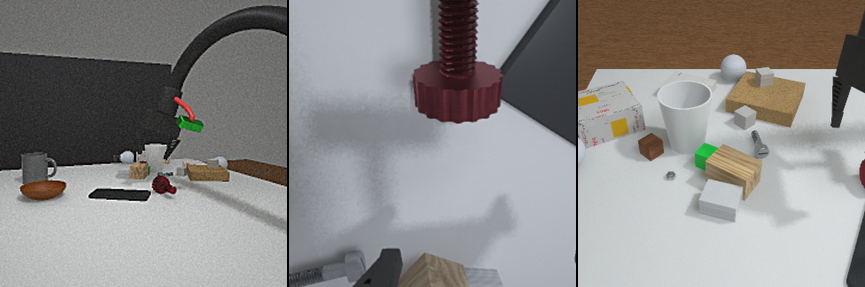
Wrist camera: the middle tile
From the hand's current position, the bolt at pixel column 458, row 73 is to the left.
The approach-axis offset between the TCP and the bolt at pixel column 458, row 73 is 50 millimeters.
